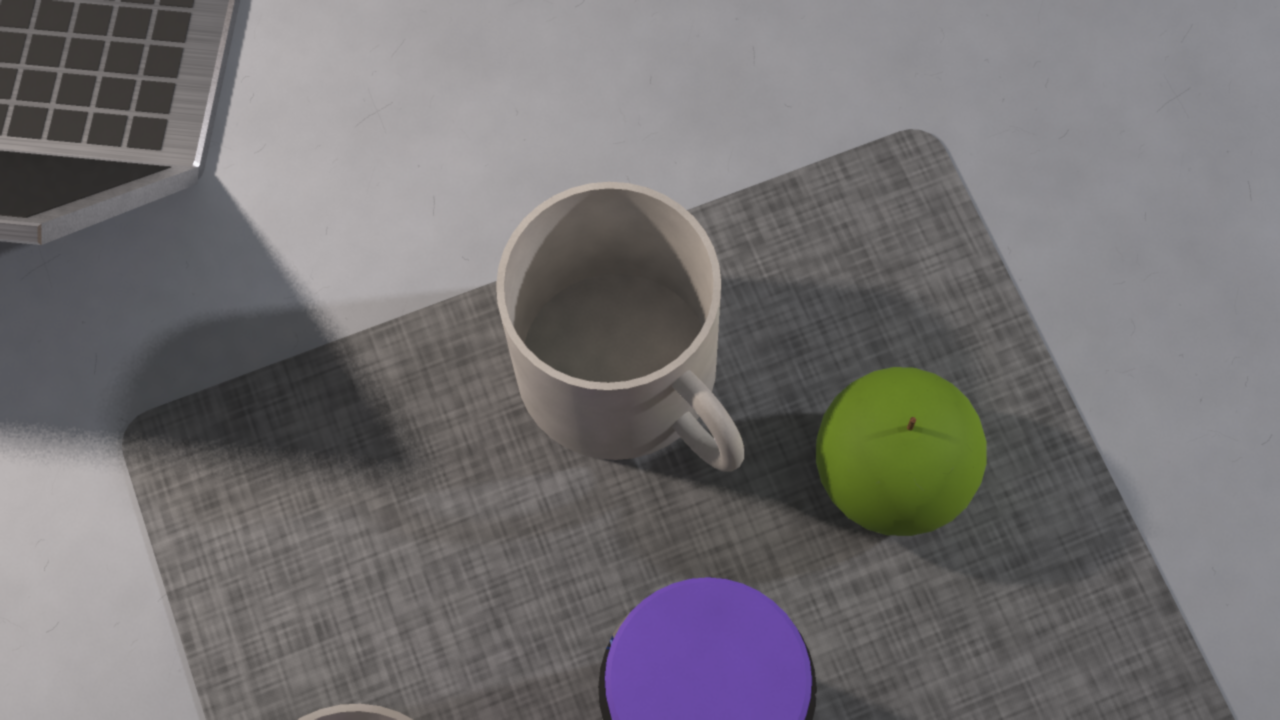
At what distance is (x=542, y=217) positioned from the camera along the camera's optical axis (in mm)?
747

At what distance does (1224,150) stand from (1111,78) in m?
0.062

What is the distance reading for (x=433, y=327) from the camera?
82.6 cm

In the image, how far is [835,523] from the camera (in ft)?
2.598

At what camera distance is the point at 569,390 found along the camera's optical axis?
0.724m

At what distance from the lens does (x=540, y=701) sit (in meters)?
0.768

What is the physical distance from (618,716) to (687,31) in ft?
1.226

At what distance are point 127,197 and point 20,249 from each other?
119mm

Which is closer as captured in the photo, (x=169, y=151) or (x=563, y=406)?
(x=563, y=406)

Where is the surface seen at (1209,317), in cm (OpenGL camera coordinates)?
(25.6, 1.9, -82.3)

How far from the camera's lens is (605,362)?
815mm

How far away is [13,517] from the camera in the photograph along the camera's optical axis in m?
0.801

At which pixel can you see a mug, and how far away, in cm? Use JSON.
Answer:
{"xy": [617, 320], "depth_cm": 82.2}

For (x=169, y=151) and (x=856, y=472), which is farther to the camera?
(x=169, y=151)

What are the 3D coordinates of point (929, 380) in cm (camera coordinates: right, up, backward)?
(11.9, -0.8, -75.3)

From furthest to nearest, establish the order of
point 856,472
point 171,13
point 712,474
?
point 171,13
point 712,474
point 856,472

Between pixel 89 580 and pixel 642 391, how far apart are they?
10.31 inches

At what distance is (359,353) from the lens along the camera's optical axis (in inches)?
32.40
